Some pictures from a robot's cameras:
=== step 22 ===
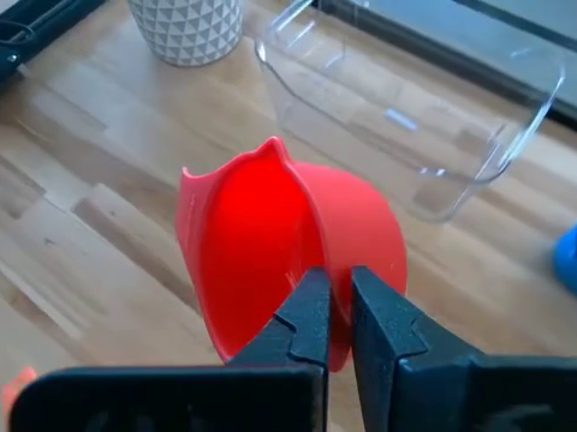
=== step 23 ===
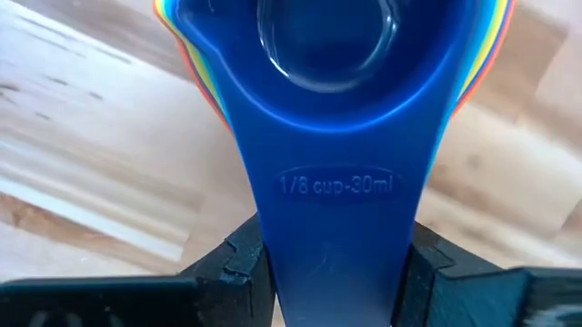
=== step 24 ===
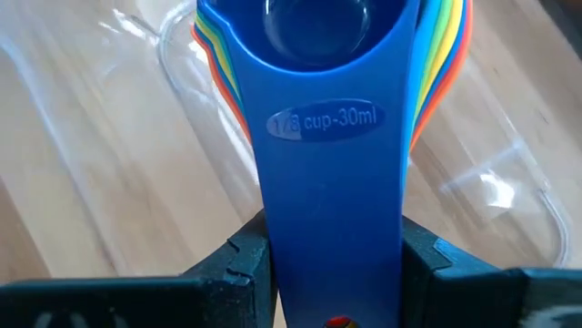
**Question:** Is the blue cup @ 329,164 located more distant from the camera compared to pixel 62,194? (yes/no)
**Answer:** no

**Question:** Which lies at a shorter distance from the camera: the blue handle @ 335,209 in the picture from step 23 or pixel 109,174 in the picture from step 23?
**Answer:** blue handle @ 335,209 in the picture from step 23

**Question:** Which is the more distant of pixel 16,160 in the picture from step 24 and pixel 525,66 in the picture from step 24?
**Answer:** pixel 16,160 in the picture from step 24

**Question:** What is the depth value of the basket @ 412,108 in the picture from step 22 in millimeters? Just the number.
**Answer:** 462

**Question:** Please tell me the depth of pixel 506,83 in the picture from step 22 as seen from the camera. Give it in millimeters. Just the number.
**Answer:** 456

